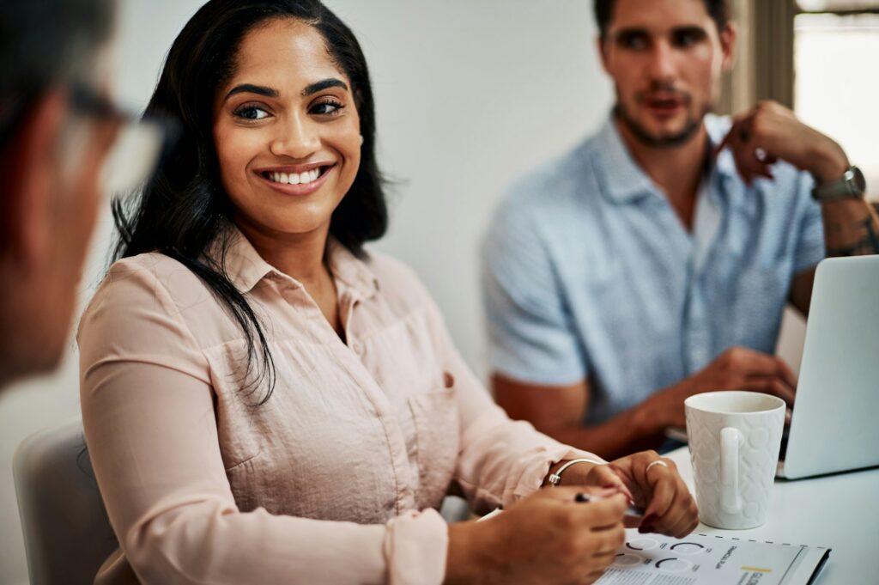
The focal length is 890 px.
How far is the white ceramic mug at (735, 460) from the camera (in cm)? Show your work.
Opposite edges: (735, 391), (735, 529)
Real size ~ 12.9 cm
Size in the image = 529 - 391 = 138 px
Depth = focal length * real size / size in the image = 890 * 12.9 / 138 = 83.2 cm
